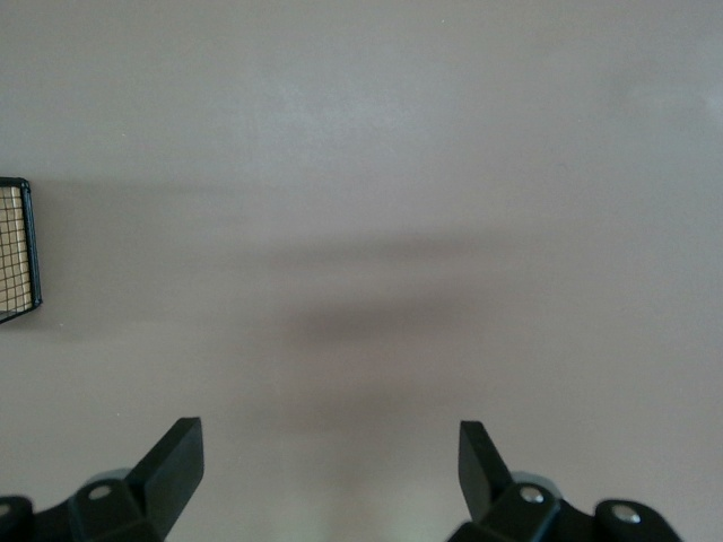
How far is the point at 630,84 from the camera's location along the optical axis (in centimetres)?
51.5

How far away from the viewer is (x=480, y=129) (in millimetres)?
520

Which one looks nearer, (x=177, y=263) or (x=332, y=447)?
(x=177, y=263)

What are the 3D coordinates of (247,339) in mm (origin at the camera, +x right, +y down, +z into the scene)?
(-150, 86, 565)

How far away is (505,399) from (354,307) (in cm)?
24.6

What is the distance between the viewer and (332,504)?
62.3 centimetres

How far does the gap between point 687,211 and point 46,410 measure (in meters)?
0.87

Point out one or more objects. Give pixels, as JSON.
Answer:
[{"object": "wire rack", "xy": [17, 250]}]

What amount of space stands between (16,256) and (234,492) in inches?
16.29

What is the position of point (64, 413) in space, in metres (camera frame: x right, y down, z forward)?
(-0.399, 0.188, 0.577)

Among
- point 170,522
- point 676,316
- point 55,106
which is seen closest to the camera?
point 170,522

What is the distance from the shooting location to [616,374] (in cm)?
59.5

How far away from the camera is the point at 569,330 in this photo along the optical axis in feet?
1.90

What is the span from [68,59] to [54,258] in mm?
232

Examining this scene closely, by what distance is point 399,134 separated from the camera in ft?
1.70

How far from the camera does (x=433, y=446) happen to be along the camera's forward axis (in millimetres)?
609

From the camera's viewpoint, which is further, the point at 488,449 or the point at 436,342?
the point at 436,342

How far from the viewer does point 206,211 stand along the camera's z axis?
1.734 feet
